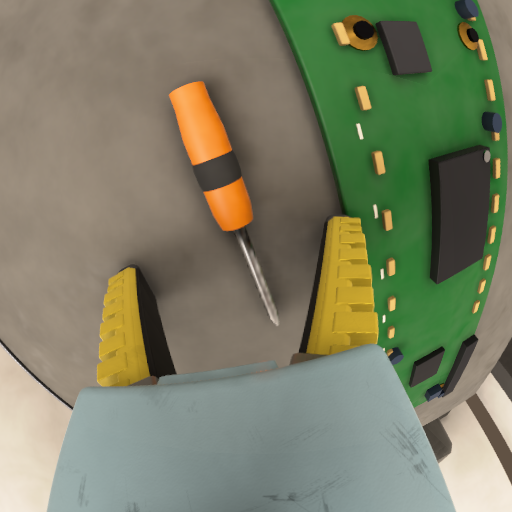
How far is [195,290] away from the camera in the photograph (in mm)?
150

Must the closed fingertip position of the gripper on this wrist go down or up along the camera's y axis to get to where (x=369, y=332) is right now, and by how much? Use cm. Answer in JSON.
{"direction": "down", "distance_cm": 1.7}

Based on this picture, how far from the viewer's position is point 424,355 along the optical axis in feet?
0.700

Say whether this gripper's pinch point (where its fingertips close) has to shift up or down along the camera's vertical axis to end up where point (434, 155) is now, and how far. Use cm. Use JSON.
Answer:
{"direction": "up", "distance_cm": 6.2}

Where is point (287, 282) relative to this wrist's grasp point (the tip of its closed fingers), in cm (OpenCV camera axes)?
(3.2, 1.3, 1.4)

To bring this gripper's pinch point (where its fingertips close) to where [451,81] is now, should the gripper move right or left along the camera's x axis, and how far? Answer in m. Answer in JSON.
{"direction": "right", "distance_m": 0.128}

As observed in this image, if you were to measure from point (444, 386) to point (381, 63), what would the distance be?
416mm

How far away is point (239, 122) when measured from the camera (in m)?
0.107

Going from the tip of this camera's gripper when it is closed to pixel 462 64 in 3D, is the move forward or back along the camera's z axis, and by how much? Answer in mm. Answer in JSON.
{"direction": "back", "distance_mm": 56}

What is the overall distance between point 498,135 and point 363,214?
0.130 m

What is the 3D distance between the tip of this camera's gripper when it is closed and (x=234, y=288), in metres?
0.021

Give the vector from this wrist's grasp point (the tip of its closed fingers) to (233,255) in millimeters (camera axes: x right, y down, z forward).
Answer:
(0, -4, 1)

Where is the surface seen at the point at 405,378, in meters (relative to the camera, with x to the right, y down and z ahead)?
(0.173, 0.141, 0.232)

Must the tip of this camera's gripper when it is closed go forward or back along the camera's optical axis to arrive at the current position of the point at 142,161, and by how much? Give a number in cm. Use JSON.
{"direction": "back", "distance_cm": 2.9}

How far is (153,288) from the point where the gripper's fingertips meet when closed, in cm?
5.4

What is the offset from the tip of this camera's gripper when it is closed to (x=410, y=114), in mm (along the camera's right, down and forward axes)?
(95, -79, -38)

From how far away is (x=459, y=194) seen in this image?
116 millimetres

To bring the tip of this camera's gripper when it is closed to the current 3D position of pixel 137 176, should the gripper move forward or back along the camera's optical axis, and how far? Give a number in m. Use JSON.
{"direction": "back", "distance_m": 0.026}

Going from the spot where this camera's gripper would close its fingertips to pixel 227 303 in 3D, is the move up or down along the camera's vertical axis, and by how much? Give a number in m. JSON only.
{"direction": "down", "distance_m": 0.027}
